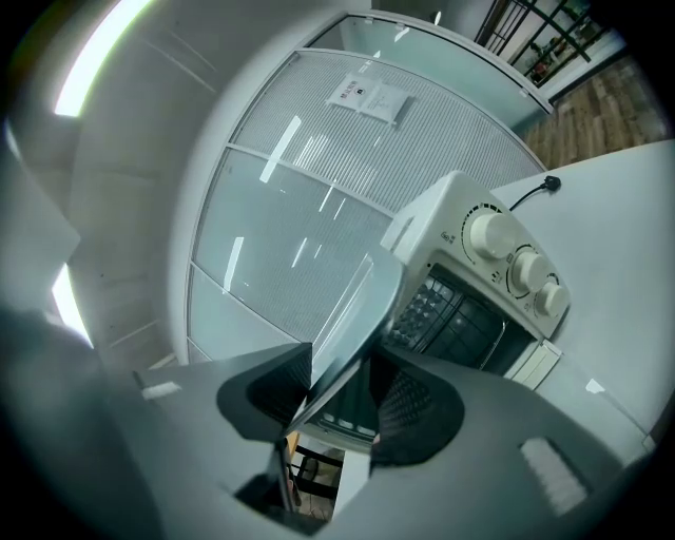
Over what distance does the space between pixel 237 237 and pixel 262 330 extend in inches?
29.26

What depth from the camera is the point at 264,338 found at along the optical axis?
1.170m

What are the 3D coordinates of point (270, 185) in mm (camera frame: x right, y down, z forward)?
(-455, -536, 925)

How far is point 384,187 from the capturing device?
819mm

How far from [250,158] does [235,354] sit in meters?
1.720

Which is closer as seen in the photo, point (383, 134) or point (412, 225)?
point (412, 225)

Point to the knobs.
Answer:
(532,272)

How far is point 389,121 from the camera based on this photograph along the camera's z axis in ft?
2.395

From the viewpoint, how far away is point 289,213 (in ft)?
3.086

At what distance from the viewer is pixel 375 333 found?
0.292ft

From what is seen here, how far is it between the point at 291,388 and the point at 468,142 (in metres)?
1.306

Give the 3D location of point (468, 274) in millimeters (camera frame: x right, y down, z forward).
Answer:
(111, 6, 116)

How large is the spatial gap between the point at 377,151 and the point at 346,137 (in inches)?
8.00

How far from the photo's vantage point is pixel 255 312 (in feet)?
3.708

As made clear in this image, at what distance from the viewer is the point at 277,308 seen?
1088 mm

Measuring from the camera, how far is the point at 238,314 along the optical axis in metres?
1.170

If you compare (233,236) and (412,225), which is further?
(233,236)
